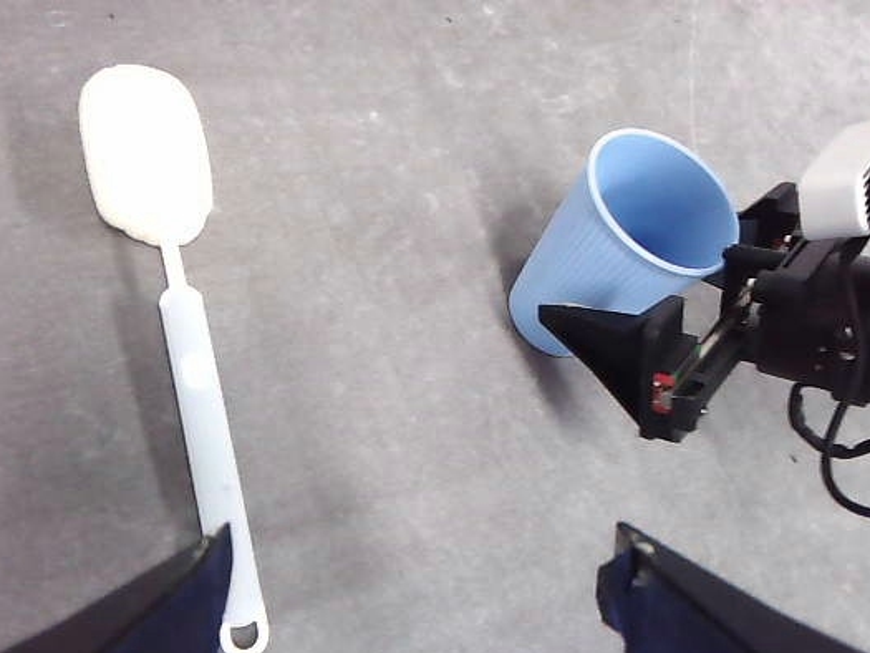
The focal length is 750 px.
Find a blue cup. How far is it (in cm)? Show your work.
Location: (607, 251)
Edges: (554, 214), (682, 291)
Apparent span = √((682 − 554)² + (291 − 214)²) = 149 px
Actual span ≈ 7.4 cm
Distance from the camera = focal length × actual span ÷ apparent span = 750 × 7.4 ÷ 149 = 37.2 cm
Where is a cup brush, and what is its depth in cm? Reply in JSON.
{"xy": [204, 430], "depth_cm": 32.8}
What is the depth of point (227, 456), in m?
0.329
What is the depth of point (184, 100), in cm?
37.4
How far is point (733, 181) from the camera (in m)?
0.574
